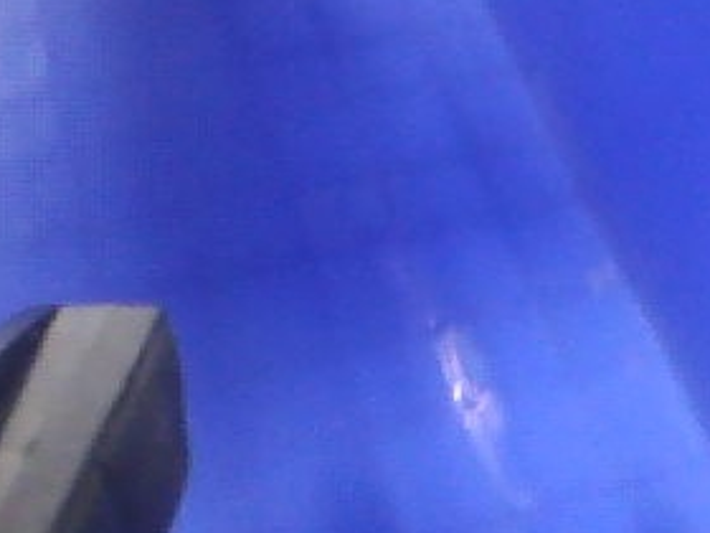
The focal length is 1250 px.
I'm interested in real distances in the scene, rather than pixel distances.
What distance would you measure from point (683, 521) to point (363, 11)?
21.8 cm

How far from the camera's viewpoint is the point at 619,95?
35.0cm

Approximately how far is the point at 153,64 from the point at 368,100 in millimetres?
77

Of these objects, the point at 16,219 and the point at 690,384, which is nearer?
the point at 690,384

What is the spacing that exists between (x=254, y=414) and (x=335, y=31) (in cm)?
15.8

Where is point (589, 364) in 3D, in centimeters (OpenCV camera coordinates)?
(6.8, 2.8, 36.5)

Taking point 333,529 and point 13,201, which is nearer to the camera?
point 333,529

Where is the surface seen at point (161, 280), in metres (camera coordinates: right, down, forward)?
(-0.058, 0.004, 0.384)

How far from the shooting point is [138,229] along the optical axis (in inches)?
15.57

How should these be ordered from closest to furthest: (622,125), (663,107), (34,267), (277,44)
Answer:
(663,107)
(622,125)
(34,267)
(277,44)

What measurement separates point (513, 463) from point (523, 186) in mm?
98

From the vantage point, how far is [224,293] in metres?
0.38

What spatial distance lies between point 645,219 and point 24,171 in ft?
0.65

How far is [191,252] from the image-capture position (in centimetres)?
39.1

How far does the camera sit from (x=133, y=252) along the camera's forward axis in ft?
1.28

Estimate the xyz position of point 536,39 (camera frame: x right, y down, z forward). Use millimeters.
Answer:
(58, -73, 398)

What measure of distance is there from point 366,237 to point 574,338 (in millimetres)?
72

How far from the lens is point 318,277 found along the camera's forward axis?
38.5cm

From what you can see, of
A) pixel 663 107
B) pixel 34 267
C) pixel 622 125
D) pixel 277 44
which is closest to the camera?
pixel 663 107

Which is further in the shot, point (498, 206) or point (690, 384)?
point (498, 206)

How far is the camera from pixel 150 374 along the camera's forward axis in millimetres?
113

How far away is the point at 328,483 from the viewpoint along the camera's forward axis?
0.34m

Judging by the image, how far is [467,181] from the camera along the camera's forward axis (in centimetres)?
40.7
